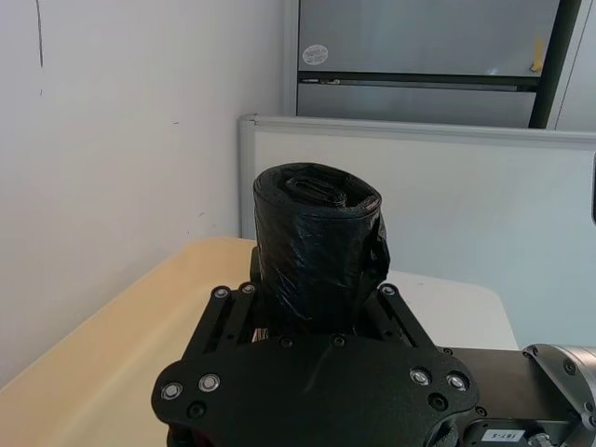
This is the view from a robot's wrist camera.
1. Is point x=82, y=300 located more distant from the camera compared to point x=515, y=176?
no
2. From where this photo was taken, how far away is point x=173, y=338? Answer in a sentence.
I'd say 50.0 cm.
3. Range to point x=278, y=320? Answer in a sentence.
I'd say 15.2 cm.
